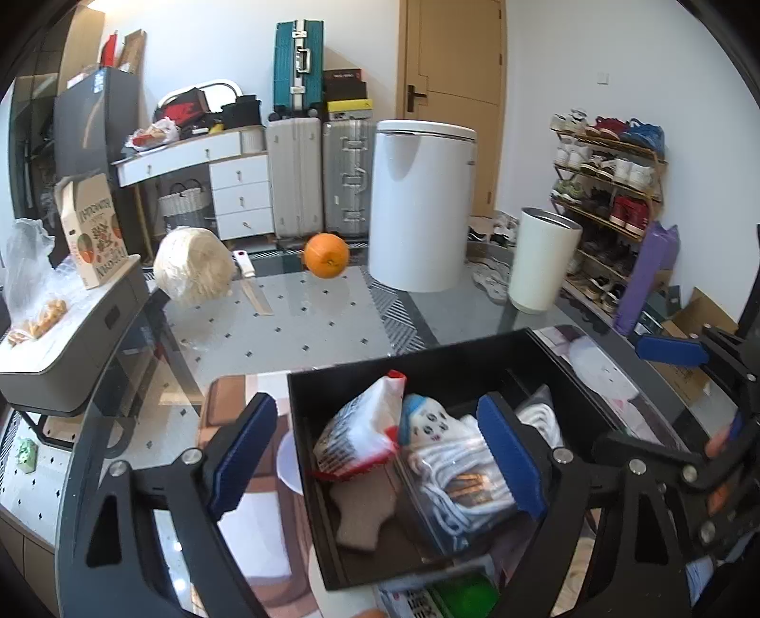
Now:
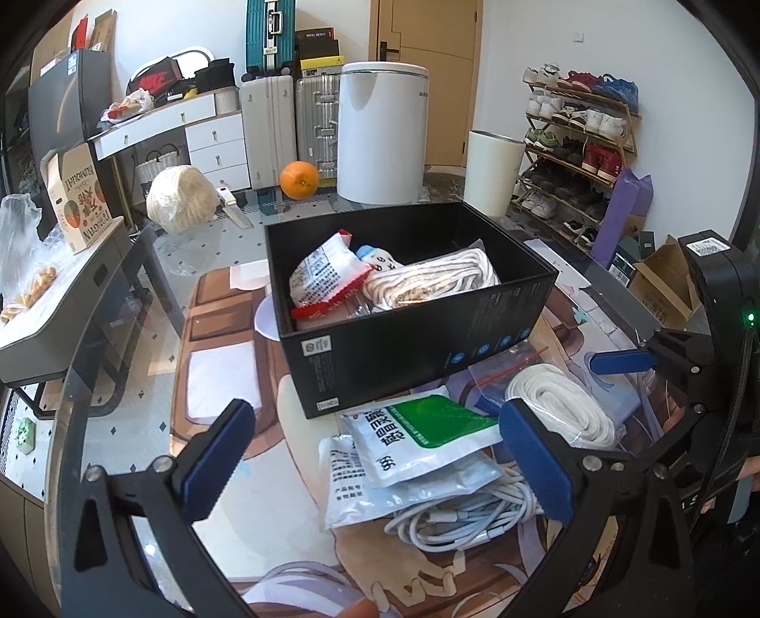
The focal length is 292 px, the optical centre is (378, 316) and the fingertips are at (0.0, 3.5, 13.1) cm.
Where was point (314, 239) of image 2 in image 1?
[348, 388]
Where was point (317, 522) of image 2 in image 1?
out of view
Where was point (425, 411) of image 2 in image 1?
[470, 605]
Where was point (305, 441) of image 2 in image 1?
[340, 612]
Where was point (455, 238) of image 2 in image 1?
[510, 366]
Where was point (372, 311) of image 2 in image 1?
[420, 489]
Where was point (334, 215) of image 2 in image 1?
[373, 361]
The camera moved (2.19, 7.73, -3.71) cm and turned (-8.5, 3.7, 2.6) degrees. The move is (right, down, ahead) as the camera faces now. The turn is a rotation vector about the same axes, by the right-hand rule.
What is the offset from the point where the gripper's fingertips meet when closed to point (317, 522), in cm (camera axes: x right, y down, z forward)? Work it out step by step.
Same point in image 1: out of view, so can't triangulate
Estimated depth ≈ 12.1 cm
Right of the camera ≈ -3.2 cm
Down from the camera ≈ 10.7 cm
Offset = (right, down, depth) - fingertips = (-3.2, 10.7, 12.1) - (0.0, 3.5, 13.1) = (-3.2, 7.2, -1.0) cm
Would the fingertips close on that exact spot? no
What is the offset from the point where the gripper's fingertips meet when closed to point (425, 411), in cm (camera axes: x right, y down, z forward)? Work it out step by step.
Same point in image 1: (470, 605)
Lens distortion: too large to triangulate
Estimated depth ≈ 14.4 cm
Right of the camera ≈ 2.4 cm
Down from the camera ≈ 4.9 cm
Offset = (right, down, depth) - fingertips = (2.4, 4.9, 14.4) - (0.0, 3.5, 13.1) = (2.4, 1.4, 1.3) cm
Would the fingertips close on that exact spot? maybe
